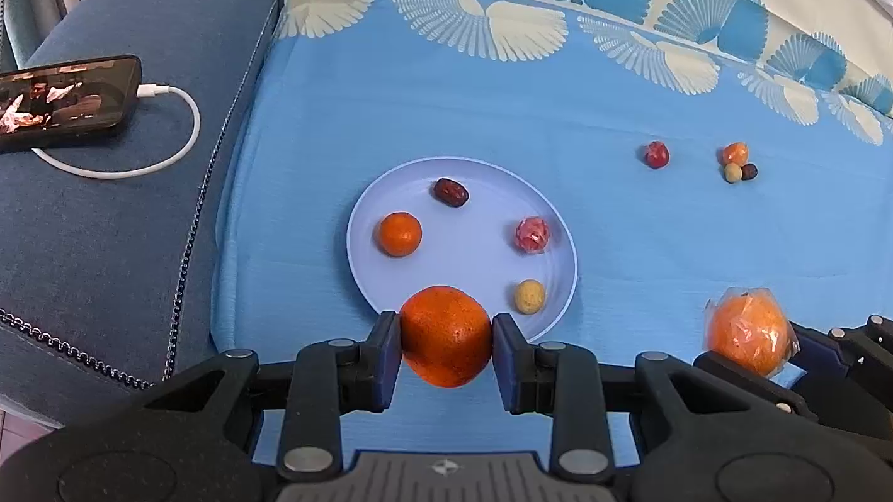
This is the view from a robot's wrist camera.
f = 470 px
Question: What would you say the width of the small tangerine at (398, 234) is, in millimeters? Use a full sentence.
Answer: Width-wise, the small tangerine at (398, 234) comes in at 39 mm.

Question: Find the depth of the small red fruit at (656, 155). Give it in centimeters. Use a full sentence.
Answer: The small red fruit at (656, 155) has a depth from the camera of 51.5 cm.

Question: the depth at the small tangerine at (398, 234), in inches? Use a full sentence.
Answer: Along the camera's viewing axis, the small tangerine at (398, 234) is 14.9 in out.

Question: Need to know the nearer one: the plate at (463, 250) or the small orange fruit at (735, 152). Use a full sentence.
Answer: Out of the plate at (463, 250) and the small orange fruit at (735, 152), closest to the camera is the plate.

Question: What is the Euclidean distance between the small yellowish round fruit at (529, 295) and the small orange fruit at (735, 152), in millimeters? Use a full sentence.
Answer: distance from the small yellowish round fruit at (529, 295) to the small orange fruit at (735, 152) is roughly 392 mm

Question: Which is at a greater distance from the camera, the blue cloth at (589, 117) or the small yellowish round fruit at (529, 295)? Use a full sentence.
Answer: As for the blue cloth at (589, 117) and the small yellowish round fruit at (529, 295), the farther away is the blue cloth.

